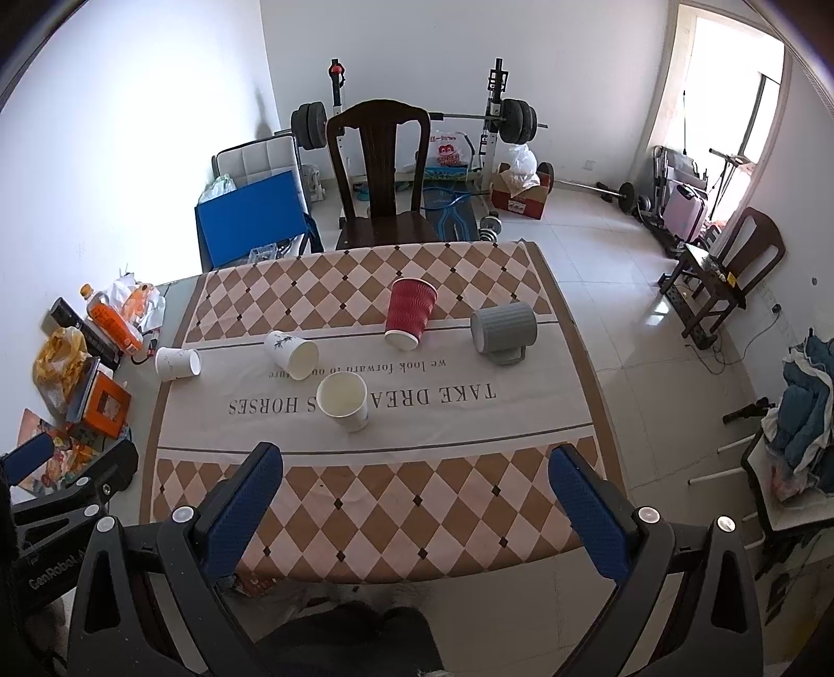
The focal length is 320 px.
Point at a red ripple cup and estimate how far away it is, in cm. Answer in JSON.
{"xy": [412, 302], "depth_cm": 58.0}
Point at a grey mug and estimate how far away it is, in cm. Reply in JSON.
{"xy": [502, 330], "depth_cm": 54.7}
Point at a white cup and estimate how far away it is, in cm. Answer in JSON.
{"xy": [343, 393], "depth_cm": 48.4}
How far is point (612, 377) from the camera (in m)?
1.399
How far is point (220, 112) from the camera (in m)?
1.027
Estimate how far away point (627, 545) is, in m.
0.061
